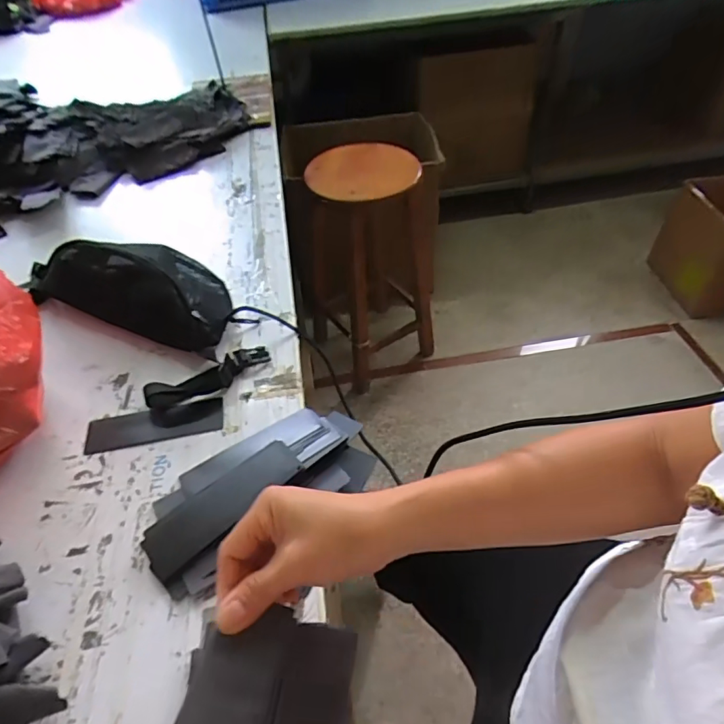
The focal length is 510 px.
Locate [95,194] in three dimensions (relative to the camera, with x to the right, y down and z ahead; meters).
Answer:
(-0.465, -0.293, 0.892)

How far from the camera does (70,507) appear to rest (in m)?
0.504

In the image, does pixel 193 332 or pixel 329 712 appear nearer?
pixel 329 712

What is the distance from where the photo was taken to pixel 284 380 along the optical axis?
601 millimetres

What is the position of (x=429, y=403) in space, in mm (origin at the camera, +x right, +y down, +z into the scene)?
(204, 127, 1550)

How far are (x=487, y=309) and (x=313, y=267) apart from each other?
64.7 centimetres

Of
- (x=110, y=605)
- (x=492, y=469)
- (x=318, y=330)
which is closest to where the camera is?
(x=492, y=469)

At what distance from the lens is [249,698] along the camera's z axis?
1.008 feet

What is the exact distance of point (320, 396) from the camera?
5.218 feet

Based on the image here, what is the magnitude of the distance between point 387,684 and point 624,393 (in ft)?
3.698

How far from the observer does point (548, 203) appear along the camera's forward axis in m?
2.107

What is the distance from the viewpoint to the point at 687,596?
24.7 centimetres

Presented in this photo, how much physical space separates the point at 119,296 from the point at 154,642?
1.347 feet

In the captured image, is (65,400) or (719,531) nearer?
(719,531)

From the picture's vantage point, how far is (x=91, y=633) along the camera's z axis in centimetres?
42.6

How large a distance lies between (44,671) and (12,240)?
65.4cm

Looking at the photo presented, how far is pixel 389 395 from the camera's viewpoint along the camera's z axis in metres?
1.579

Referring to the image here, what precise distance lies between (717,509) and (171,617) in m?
0.406

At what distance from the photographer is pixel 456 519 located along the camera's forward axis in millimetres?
343

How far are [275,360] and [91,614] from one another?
0.312 m

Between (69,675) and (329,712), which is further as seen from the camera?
(69,675)

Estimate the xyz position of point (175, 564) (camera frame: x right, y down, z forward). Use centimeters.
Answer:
(-16.5, 17.9, 45.2)

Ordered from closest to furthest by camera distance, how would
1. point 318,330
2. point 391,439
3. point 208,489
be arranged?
1. point 208,489
2. point 391,439
3. point 318,330
